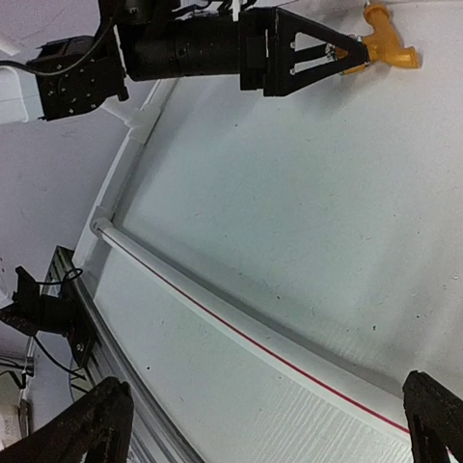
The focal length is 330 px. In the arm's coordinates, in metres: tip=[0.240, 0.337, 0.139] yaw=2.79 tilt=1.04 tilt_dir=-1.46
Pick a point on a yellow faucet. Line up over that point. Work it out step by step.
Yellow faucet: pixel (384, 45)
Going straight down, the gripper lands at: (396, 376)
Error right in the image ≈ 0.049 m, ignoring height (the point only appears left of the landing spot because of the viewpoint)
Error up in the image ≈ 0.272 m
Image right, in the arm's axes = (cos(yaw), sin(yaw)) = (cos(2.79), sin(2.79)) = (-0.939, 0.344)
Image up, in the arm's axes = (-sin(yaw), cos(yaw)) = (-0.344, -0.939)
Move = error right · image right + error up · image up = 0.049 · (-0.939, 0.344) + 0.272 · (-0.344, -0.939) = (-0.140, -0.239) m
Target = tip + move = (0.240, 0.337) + (-0.140, -0.239) = (0.100, 0.098) m
Distance to move = √((-0.140)² + (-0.239)²) = 0.277 m
Already lined up (within 0.02 m)? 0.277 ≥ 0.02, so no
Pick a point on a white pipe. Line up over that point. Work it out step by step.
White pipe: pixel (363, 400)
Going straight down, the gripper lands at: (396, 376)
Error right in the image ≈ -0.026 m
Error up in the image ≈ -0.016 m
Image right, in the arm's axes = (cos(yaw), sin(yaw)) = (cos(2.79), sin(2.79)) = (-0.939, 0.344)
Image up, in the arm's axes = (-sin(yaw), cos(yaw)) = (-0.344, -0.939)
Move = error right · image right + error up · image up = -0.026 · (-0.939, 0.344) + (-0.016) · (-0.344, -0.939) = (0.030, 0.006) m
Target = tip + move = (0.240, 0.337) + (0.030, 0.006) = (0.270, 0.343) m
Distance to move = √(0.030² + 0.006²) = 0.031 m
Already lined up (within 0.02 m)? 0.031 ≥ 0.02, so no
